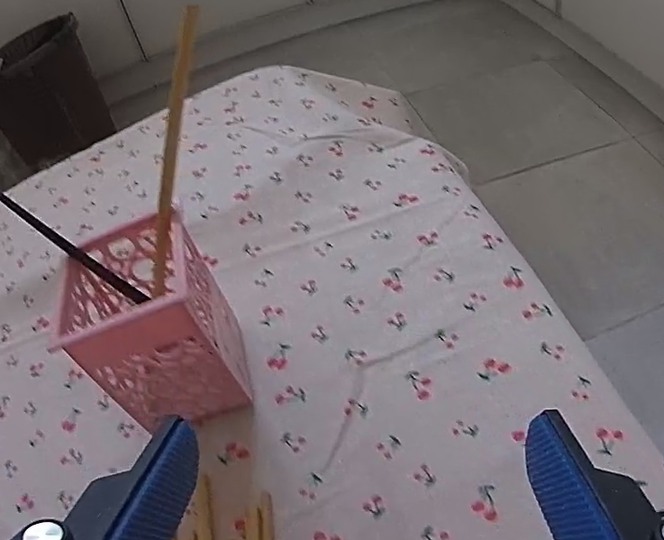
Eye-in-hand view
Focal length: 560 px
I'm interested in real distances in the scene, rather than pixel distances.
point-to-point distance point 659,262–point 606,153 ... 22.8 centimetres.
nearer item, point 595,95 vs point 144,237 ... Point 144,237.
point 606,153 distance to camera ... 77.0 centimetres.
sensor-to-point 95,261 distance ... 29.0 centimetres.
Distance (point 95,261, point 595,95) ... 89.5 centimetres.
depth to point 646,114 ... 81.6 centimetres.
